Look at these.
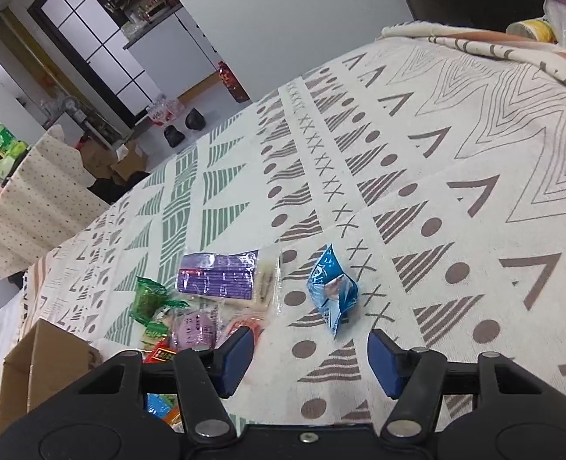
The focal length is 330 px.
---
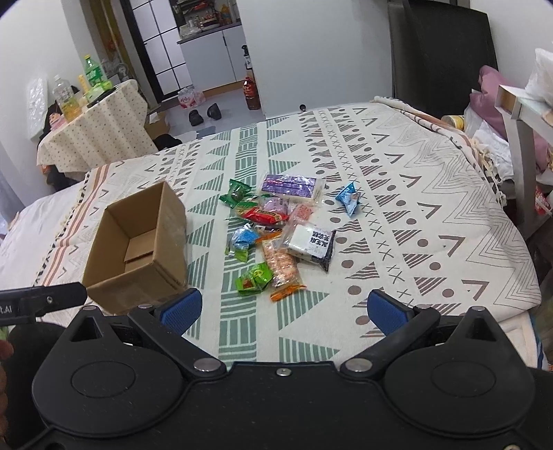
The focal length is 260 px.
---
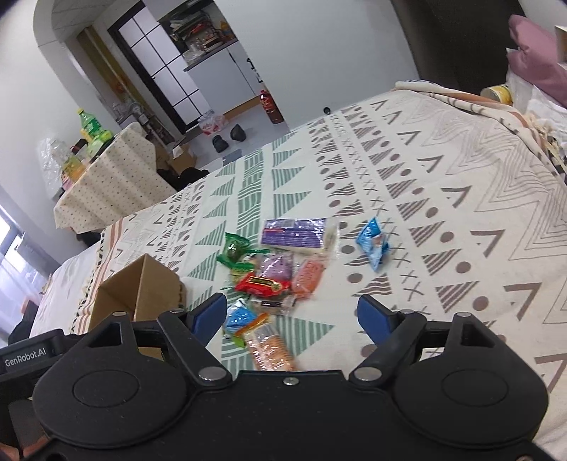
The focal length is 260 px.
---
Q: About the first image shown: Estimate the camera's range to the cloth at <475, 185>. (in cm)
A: 22.3 cm
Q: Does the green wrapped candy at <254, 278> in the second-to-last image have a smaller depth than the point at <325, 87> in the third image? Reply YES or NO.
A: YES
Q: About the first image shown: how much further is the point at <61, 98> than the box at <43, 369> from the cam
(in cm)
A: 226.3 cm
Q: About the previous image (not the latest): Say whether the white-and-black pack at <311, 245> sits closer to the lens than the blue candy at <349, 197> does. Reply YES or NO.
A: YES
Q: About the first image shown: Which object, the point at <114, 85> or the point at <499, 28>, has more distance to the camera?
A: The point at <114, 85>
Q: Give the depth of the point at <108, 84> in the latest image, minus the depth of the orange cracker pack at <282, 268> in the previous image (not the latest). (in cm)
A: 201.6 cm
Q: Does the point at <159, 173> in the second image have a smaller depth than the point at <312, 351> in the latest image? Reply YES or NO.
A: NO
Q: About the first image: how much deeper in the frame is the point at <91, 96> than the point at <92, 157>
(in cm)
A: 84.0 cm
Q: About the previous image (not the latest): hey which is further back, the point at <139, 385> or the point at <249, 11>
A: The point at <249, 11>
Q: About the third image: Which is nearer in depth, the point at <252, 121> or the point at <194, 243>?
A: The point at <194, 243>
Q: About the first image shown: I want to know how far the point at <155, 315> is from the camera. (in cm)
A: 32.0 cm
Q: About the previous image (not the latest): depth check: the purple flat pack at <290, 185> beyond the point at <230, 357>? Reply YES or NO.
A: YES
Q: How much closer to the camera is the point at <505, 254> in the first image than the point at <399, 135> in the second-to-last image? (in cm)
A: 36.5 cm
